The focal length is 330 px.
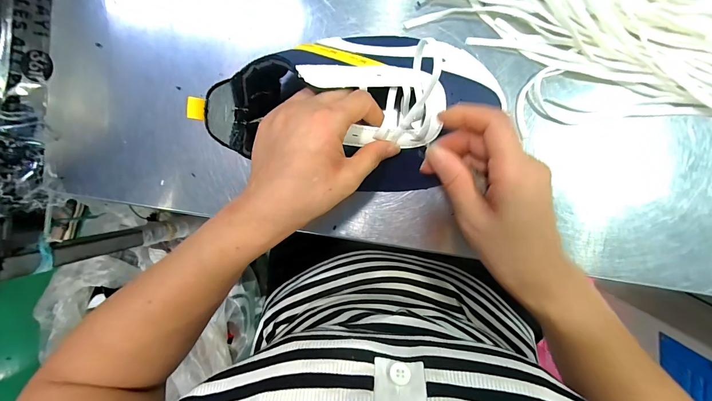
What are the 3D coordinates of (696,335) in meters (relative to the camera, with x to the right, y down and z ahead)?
(0.699, 0.278, 0.674)

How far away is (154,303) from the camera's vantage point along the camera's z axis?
0.788 ft

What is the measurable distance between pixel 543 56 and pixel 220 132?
28.9 centimetres

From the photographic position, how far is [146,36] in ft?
1.15

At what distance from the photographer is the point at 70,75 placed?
371 millimetres

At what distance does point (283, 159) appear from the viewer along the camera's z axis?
0.760ft

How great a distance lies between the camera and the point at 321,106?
230 millimetres

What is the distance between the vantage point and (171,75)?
0.35 metres

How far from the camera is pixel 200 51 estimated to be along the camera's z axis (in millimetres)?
347

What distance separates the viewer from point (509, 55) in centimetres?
29.8

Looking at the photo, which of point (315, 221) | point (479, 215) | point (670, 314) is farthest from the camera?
point (670, 314)

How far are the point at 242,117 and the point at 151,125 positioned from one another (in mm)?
147

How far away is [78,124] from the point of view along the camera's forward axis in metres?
0.37

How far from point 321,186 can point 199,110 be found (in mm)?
112

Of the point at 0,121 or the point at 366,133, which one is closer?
the point at 366,133

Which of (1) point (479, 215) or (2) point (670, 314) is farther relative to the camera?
(2) point (670, 314)

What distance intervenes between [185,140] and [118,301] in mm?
173

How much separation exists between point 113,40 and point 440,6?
1.137 feet

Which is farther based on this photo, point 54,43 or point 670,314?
point 670,314

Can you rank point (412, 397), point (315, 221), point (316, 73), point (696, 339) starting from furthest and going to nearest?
point (696, 339) → point (315, 221) → point (316, 73) → point (412, 397)

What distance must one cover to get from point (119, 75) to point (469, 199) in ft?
1.28

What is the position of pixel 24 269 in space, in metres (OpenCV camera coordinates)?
(-0.445, 0.093, 0.440)

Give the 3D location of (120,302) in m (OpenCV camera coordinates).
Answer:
(-0.181, 0.078, 0.252)
